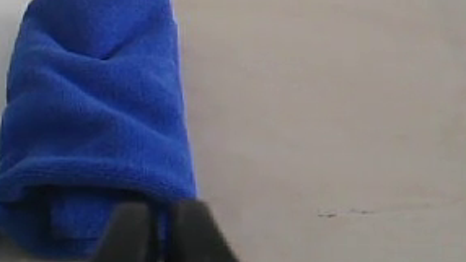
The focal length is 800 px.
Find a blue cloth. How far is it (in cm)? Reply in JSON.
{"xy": [93, 137], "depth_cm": 30.2}
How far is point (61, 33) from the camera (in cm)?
36.0
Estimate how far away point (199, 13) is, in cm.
45.8
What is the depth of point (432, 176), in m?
0.358
